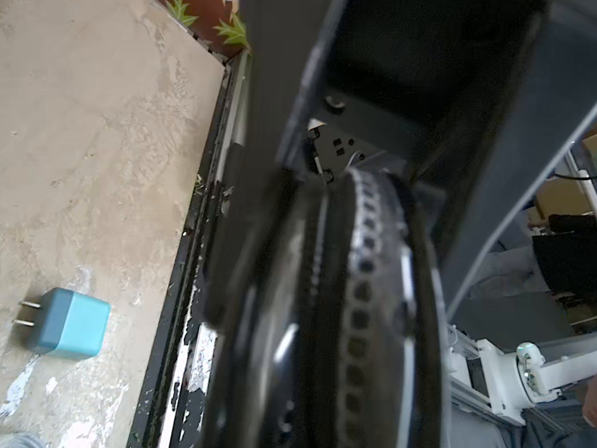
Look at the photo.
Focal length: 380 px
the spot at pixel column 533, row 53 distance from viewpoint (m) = 0.07
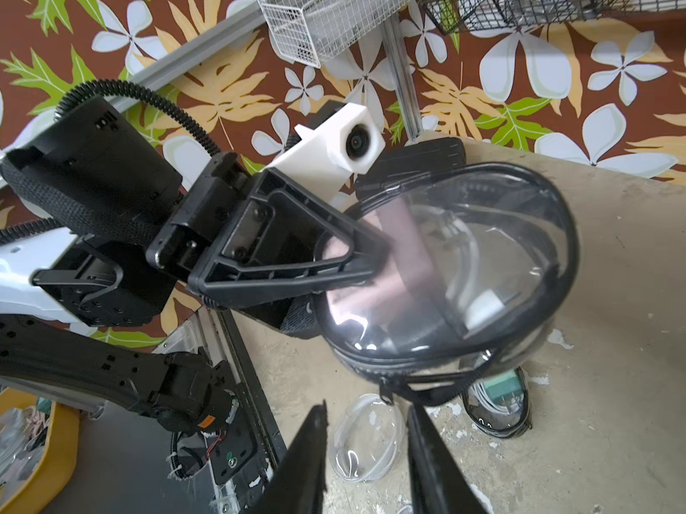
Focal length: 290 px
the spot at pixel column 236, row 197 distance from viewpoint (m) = 0.15
